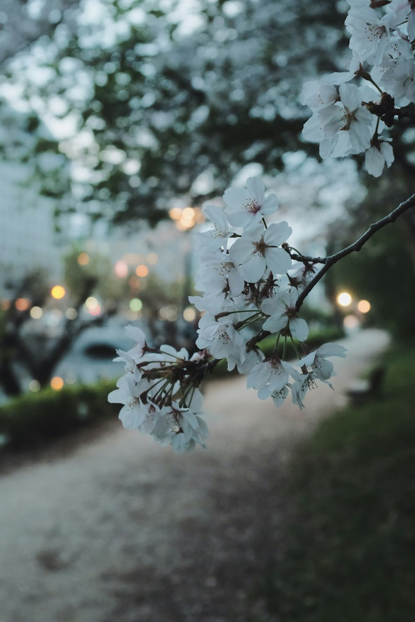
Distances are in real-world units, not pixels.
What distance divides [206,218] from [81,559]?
6.51 metres

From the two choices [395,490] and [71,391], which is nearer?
[395,490]

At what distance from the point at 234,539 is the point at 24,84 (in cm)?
573

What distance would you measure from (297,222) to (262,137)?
32.5 feet

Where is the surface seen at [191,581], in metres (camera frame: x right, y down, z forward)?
(-0.17, 2.84, 5.86)

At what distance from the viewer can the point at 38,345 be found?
1637cm

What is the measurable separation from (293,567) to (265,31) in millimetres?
5415

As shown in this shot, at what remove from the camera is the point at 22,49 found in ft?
15.3

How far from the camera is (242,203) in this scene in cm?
89

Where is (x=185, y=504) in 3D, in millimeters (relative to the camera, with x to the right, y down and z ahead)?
(-322, 2800, 8130)

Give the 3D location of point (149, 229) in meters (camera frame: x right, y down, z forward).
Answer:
(-0.75, -1.05, 7.40)

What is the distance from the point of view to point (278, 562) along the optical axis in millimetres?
5871

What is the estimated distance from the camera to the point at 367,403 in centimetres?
1230

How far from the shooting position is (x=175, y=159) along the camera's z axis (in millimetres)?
6382

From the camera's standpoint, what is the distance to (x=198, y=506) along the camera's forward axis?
796 centimetres

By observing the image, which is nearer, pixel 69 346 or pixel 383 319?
pixel 69 346

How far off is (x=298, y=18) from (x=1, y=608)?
6.46 m

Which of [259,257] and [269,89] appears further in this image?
[269,89]

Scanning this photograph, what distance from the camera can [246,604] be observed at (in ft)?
17.1

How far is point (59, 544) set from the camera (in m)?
6.97

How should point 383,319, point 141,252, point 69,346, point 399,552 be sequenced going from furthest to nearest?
point 141,252 → point 383,319 → point 69,346 → point 399,552

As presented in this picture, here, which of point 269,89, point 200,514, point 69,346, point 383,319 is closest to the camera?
point 269,89

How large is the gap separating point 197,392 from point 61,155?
613 cm
